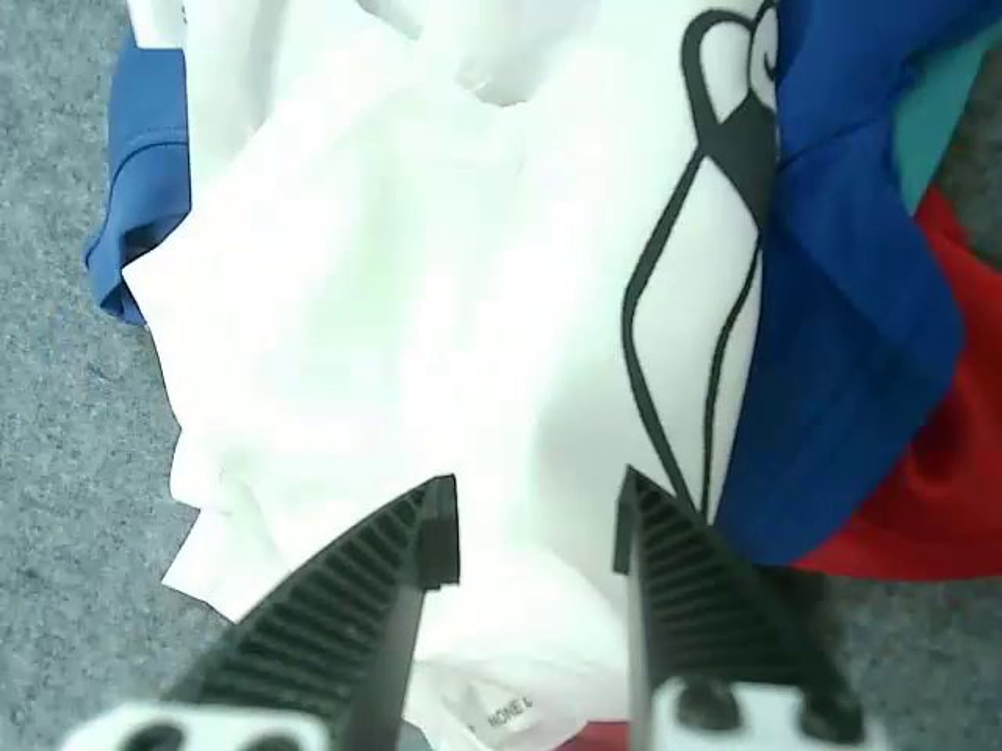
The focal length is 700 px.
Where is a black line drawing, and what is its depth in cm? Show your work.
Position in the image: (739, 141)
Endpoints: (648, 240), (759, 262)
Size in pixels = √((759 − 648)² + (262 − 240)²) = 113 px
True size ≈ 2.4 cm
Distance from the camera = focal length × true size / size in pixels = 700 × 2.4 / 113 = 14.9 cm
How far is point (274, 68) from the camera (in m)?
0.178
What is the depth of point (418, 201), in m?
0.173
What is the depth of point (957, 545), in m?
0.168
